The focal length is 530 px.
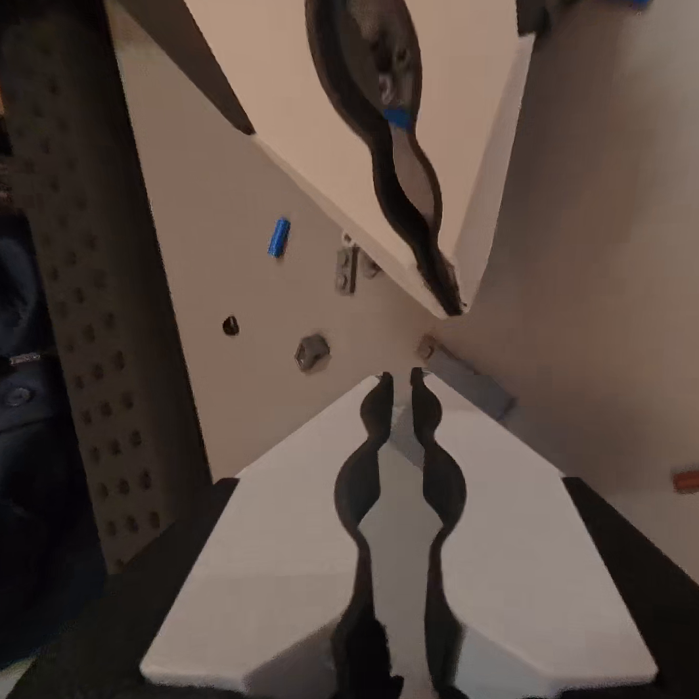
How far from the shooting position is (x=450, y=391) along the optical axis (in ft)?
0.391

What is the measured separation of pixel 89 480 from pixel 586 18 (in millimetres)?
320

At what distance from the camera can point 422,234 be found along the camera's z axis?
5.30 inches

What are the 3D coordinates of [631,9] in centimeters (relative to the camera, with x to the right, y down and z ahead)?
(7.6, -8.7, 14.7)

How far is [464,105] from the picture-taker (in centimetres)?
11.0

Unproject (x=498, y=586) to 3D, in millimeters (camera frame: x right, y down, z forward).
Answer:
(21, 34, 69)

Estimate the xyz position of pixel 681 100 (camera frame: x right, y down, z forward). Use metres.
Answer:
(0.086, -0.062, 0.138)

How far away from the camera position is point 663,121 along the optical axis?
141mm

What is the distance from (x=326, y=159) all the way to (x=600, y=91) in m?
0.085

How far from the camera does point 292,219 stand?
9.23 inches

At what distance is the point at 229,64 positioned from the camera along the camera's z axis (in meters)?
0.117

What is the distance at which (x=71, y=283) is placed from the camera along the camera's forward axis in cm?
32.2

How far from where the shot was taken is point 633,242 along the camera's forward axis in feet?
0.473

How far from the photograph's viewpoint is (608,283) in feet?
0.487
